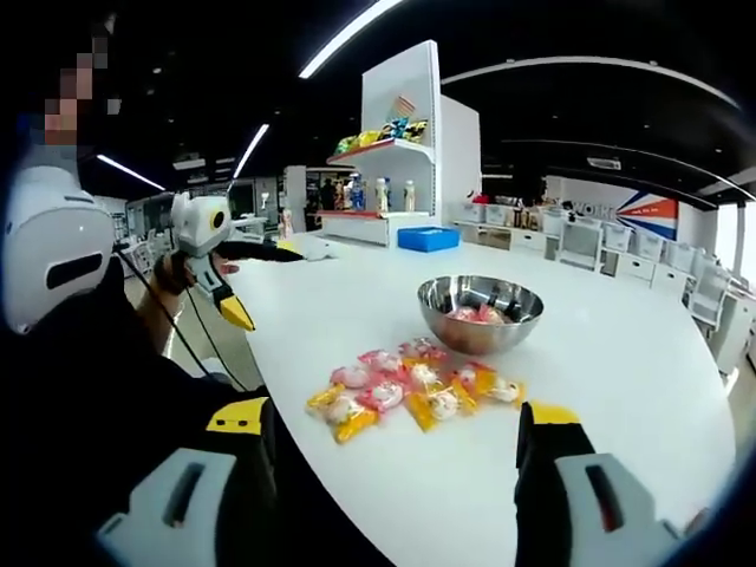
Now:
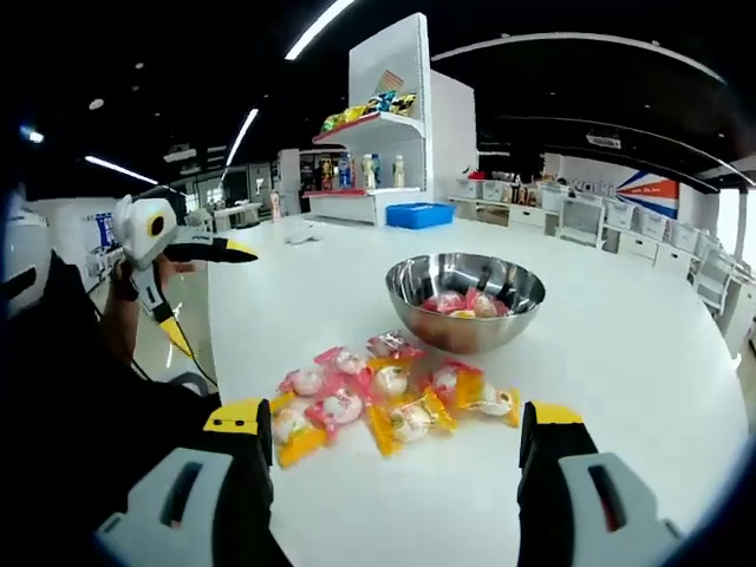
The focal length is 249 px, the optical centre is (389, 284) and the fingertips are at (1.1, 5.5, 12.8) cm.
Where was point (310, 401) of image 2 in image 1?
[356, 391]
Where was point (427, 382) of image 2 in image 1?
[453, 375]
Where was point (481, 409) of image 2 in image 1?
[495, 396]
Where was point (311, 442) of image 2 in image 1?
[364, 421]
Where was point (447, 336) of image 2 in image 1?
[466, 340]
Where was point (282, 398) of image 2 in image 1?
[335, 389]
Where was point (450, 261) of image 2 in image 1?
[467, 282]
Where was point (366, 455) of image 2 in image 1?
[409, 430]
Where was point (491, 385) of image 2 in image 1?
[502, 378]
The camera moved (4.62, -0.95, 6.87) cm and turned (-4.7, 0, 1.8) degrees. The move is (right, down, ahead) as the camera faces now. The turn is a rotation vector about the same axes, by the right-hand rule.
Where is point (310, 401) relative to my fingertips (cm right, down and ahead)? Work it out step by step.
In image 1: (356, 391)
Lens distortion: too large to triangulate
Estimated depth ≈ 22.3 cm
Right of the camera ≈ -8.0 cm
Down from the camera ≈ 11.8 cm
From the fingertips = (right, down, depth) - fingertips = (-8.0, 11.8, 22.3) - (1.1, 5.5, 12.8) = (-9.1, 6.3, 9.5) cm
Between the fingers? no
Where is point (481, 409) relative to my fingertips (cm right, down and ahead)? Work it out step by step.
In image 1: (495, 396)
Lens distortion: large, but it mostly cancels out here
Corrected for the turn = (495, 396) rotated by (4.7, 0, -1.8) degrees = (495, 369)
Parallax in y = 369 - 409 = -40 px
Pixels from centre = 369 - 284 = 85 px
Depth = (focal length * move down - pixels from centre * move ahead) / parallax = (249 * (-0.95) - 85 * 6.87) / (-40) = (-236.55 - 583.95) / (-40) = -820.5 / (-40) = 20.5 cm
Right of the camera ≈ 8.8 cm
Down from the camera ≈ 11.9 cm
From the fingertips = (right, down, depth) - fingertips = (8.8, 11.9, 20.5) - (1.1, 5.5, 12.8) = (7.7, 6.4, 7.7) cm
Between the fingers? no
